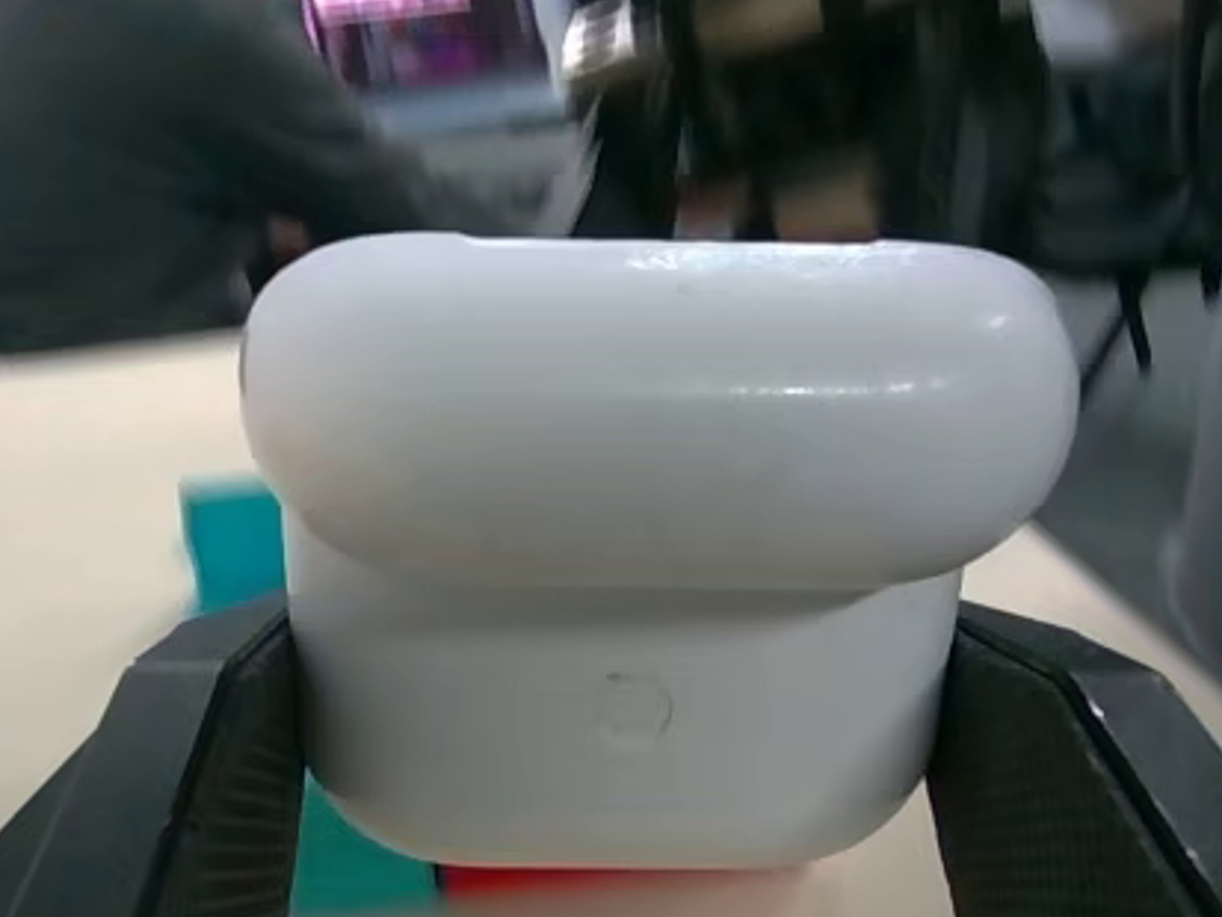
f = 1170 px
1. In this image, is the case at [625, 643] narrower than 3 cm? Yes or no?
no
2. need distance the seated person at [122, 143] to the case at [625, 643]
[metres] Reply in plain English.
The 3D distance between the seated person at [122, 143] and the case at [625, 643] comes to 0.939 m.
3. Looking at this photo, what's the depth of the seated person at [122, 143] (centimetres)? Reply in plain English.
The seated person at [122, 143] appears at a camera distance of 90.0 cm.
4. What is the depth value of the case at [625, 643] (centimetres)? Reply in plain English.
The case at [625, 643] sits 8.2 cm from the camera.
